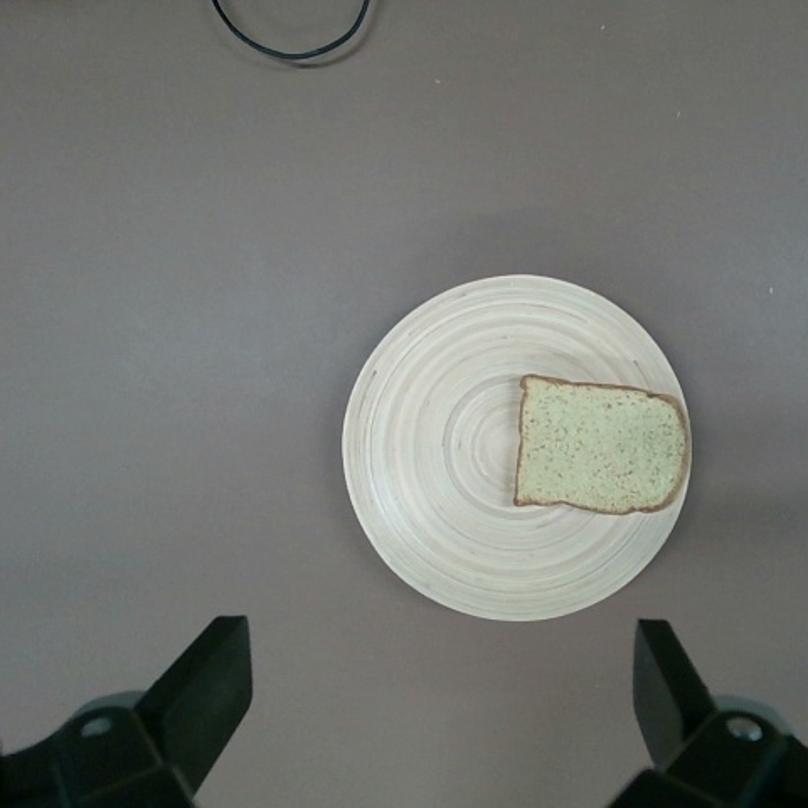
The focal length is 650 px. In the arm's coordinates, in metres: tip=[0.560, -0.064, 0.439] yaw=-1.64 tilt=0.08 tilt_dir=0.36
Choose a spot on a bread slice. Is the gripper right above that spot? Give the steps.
Bread slice: at (603, 446)
Where the gripper would land: (489, 471)
Error right in the picture ≈ 0.100 m
Error up in the picture ≈ 0.024 m
Picture right, in the arm's axes = (cos(yaw), sin(yaw)) = (cos(-1.64), sin(-1.64)) = (-0.069, -0.998)
Picture up, in the arm's axes = (-sin(yaw), cos(yaw)) = (0.998, -0.069)
Move = error right × picture right + error up × picture up = 0.100 × (-0.069, -0.998) + 0.024 × (0.998, -0.069) = (0.017, -0.101) m
Target = tip + move = (0.560, -0.064) + (0.017, -0.101) = (0.577, -0.165) m
Length of the move = √(0.017² + (-0.101)²) = 0.102 m
Lined up (within 0.02 m)? 0.102 ≥ 0.02, so no
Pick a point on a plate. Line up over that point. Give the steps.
Plate: at (431, 421)
Where the gripper would land: (489, 471)
Error right in the picture ≈ -0.052 m
Error up in the picture ≈ 0.047 m
Picture right, in the arm's axes = (cos(yaw), sin(yaw)) = (cos(-1.64), sin(-1.64)) = (-0.069, -0.998)
Picture up, in the arm's axes = (-sin(yaw), cos(yaw)) = (0.998, -0.069)
Move = error right × picture right + error up × picture up = -0.052 × (-0.069, -0.998) + 0.047 × (0.998, -0.069) = (0.050, 0.049) m
Target = tip + move = (0.560, -0.064) + (0.050, 0.049) = (0.610, -0.015) m
Length of the move = √(0.050² + 0.049²) = 0.070 m
Lined up before moving (within 0.02 m)? 0.070 ≥ 0.02, so no
